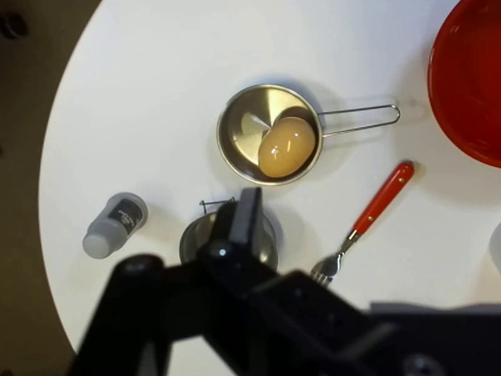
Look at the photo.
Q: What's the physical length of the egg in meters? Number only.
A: 0.061
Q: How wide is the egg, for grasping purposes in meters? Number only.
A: 0.043
